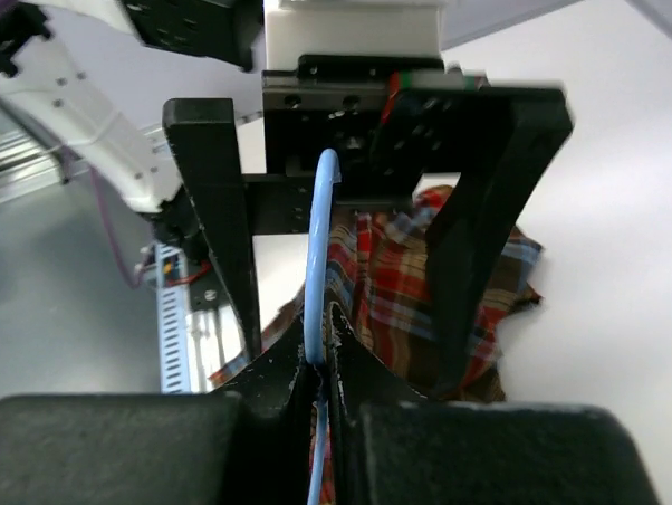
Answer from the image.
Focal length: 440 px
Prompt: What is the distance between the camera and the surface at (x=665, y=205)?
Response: Approximately 53.0 centimetres

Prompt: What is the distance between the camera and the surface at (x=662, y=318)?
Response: Approximately 47.0 centimetres

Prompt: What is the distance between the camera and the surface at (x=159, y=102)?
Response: Approximately 76.8 centimetres

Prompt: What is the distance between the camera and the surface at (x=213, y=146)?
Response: Approximately 13.9 centimetres

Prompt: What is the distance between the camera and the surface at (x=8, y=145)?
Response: Approximately 87.0 centimetres

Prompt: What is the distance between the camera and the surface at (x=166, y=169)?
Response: Approximately 50.1 centimetres

